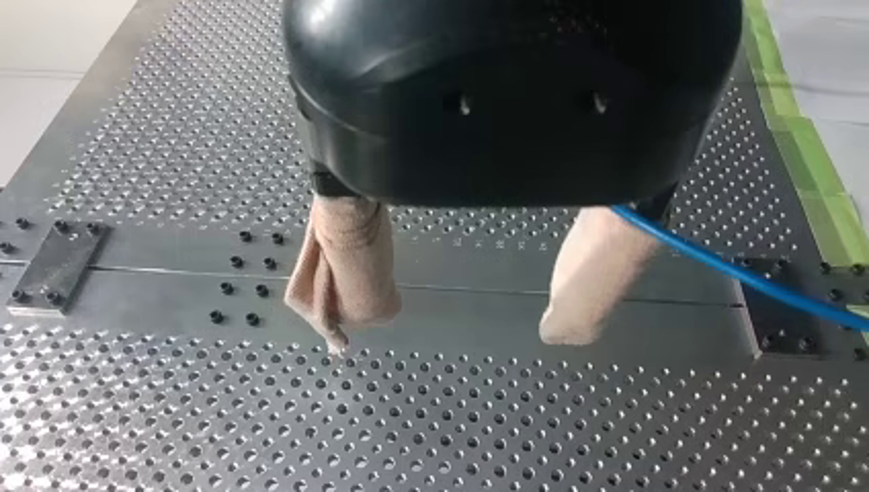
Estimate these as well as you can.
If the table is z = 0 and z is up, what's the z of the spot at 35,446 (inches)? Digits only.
0.0

